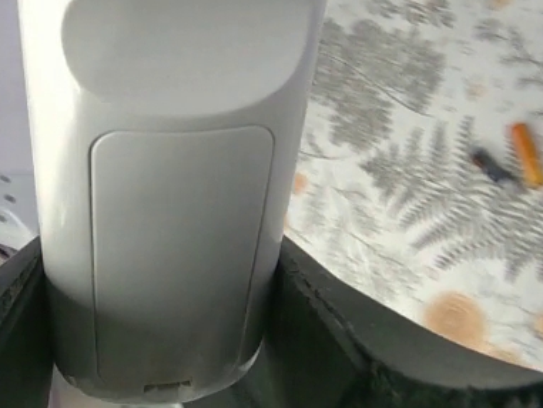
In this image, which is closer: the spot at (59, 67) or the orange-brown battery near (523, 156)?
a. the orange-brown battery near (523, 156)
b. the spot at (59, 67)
b

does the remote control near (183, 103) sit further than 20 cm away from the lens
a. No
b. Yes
a

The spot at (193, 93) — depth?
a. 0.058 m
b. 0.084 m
b

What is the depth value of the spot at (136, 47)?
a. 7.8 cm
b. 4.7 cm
a

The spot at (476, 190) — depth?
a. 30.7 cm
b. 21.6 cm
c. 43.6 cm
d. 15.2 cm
c

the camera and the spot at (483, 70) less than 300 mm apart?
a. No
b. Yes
a

